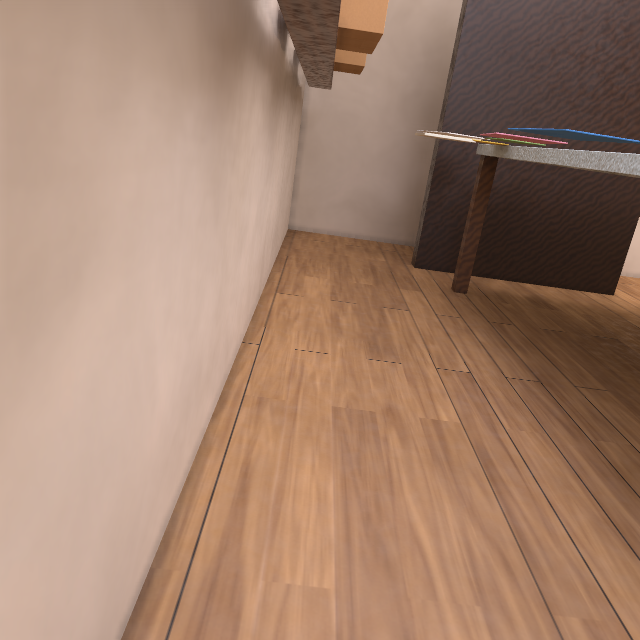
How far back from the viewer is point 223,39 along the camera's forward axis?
0.891 metres

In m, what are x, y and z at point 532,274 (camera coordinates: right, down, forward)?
(1.296, -0.277, 3.327)

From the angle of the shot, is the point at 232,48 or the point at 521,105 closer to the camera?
the point at 232,48

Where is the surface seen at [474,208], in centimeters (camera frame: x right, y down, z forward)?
(77.6, -56.0, 274.1)

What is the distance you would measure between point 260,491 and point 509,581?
1.595 ft

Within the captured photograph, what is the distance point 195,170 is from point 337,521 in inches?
26.98

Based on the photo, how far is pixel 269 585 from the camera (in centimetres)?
87.5

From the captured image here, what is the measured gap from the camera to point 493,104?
302.0 centimetres

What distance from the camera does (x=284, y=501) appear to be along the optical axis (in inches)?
42.38

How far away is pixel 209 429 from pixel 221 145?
65.1cm

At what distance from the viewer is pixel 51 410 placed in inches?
17.09

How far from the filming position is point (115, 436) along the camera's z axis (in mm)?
606

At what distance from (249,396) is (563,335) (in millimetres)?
1586

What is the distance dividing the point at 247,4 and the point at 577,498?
1259 mm

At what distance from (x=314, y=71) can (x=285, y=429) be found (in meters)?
1.810

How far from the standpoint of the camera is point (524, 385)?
180.9 centimetres

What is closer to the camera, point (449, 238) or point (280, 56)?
point (280, 56)

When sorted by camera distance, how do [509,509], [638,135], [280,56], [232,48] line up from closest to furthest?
[232,48]
[509,509]
[280,56]
[638,135]

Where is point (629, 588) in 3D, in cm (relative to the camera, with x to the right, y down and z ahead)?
(55.6, 48.3, 98.1)

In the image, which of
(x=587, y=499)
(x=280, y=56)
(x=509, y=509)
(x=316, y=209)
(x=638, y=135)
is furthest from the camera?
(x=316, y=209)

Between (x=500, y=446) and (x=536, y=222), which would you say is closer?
(x=500, y=446)

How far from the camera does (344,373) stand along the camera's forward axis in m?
1.699

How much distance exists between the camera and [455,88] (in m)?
2.995
